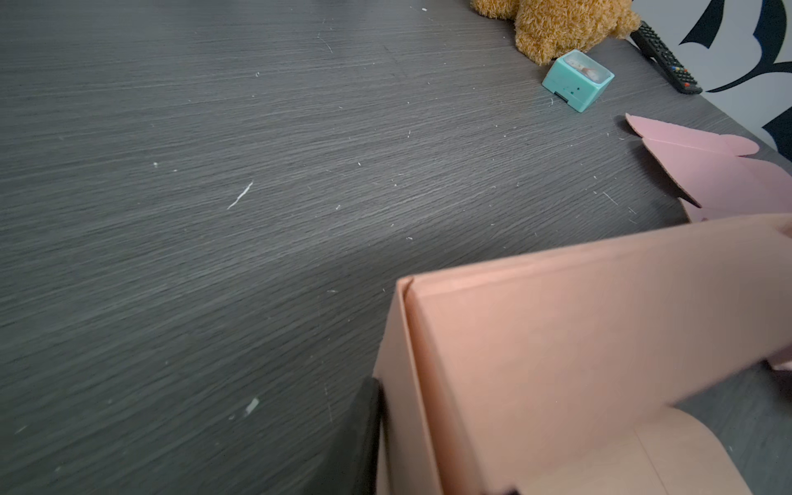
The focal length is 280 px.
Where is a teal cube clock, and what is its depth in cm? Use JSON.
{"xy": [578, 79], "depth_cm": 31.6}
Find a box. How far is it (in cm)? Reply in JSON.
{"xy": [540, 356], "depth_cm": 5.9}
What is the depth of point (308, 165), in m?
0.203
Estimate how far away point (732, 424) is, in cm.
17.5
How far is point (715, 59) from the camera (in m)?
0.467
